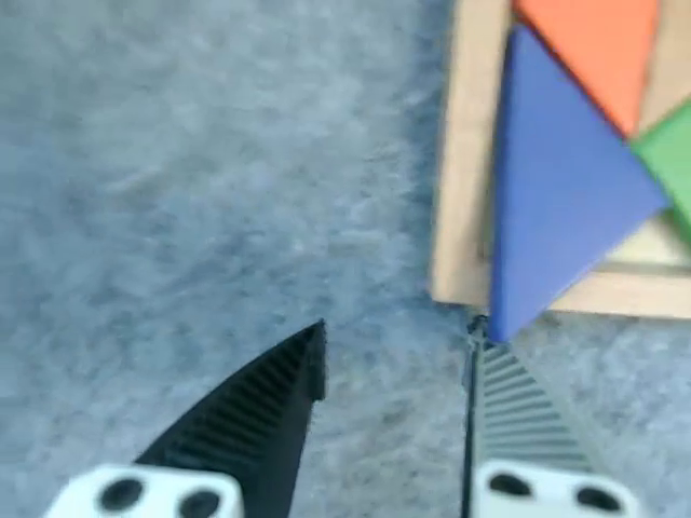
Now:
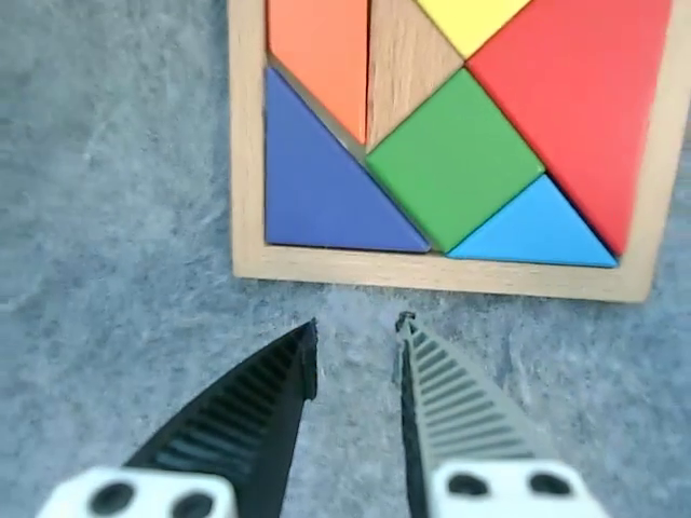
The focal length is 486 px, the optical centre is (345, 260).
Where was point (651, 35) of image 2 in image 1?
out of view
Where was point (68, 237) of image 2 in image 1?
[209, 104]
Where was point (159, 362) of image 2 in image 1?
[297, 285]
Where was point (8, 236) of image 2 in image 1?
[123, 91]
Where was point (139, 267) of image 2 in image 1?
[299, 157]
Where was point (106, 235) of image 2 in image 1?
[262, 107]
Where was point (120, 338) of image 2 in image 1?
[253, 249]
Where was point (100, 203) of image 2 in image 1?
[263, 60]
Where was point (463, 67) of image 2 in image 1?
out of view
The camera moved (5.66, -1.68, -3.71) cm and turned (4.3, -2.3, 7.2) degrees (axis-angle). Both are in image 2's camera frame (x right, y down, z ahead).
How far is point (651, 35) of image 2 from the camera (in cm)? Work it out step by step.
Same point in image 1: out of view, so can't triangulate
Depth ≈ 12.1 cm
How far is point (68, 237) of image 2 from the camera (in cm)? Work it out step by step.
Same point in image 1: (209, 104)
Lens distortion: small
With the camera's turn undone = (209, 104) rotated by (-4.3, 2.3, -7.2) degrees = (217, 161)
Shift in x = 217 - 68 = 149 px
Pixels from centre = 217 - 345 = -128 px
Depth = (focal length * move right - pixels from centre * move ahead) / shift = (486 * 5.66 - (-128) * (-3.71)) / 149 = (2750.76 - 474.88) / 149 = 2275.88 / 149 = 15.3 cm
